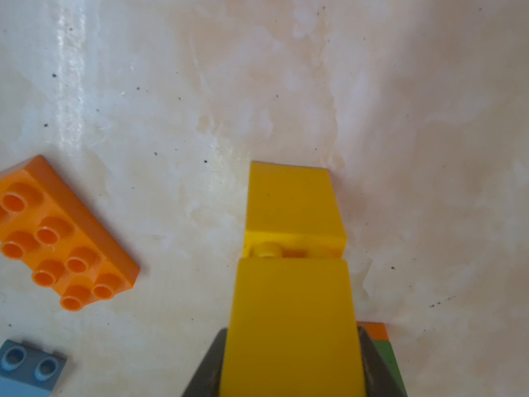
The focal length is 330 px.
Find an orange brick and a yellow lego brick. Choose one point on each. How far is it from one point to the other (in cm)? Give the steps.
Orange brick: at (21, 204), depth ≈ 12.0 cm
Yellow lego brick: at (293, 388), depth ≈ 6.5 cm
Difference across the image ≈ 10.3 cm
Depth difference = 12.0 − 6.5 = 5.5 cm
Distance = √(difference across the image² + depth difference²) = √(10.3² + 5.5²) = 11.7 cm
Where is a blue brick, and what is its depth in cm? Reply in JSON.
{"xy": [15, 386], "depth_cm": 16.5}
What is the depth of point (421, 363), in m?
0.21
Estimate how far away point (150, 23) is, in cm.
10.4
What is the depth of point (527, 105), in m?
0.13
